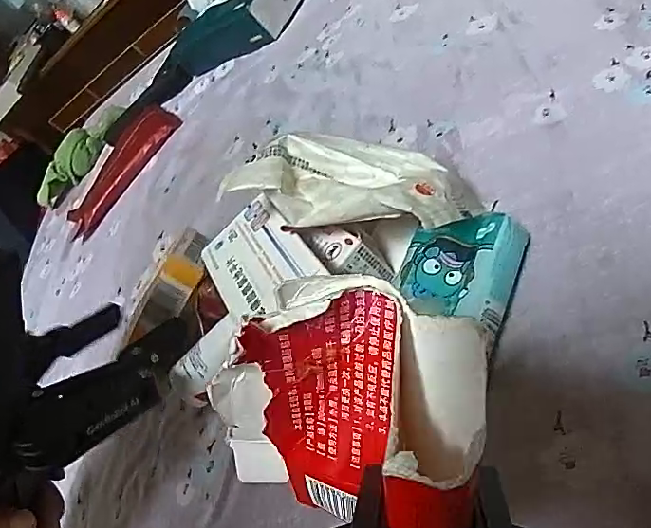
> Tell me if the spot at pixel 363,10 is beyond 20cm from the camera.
yes
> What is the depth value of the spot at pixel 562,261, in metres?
0.237
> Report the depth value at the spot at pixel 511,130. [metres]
0.298
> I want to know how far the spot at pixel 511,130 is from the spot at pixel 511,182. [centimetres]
3.8
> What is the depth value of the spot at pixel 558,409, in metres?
0.203
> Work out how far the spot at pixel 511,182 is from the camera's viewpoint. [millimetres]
279
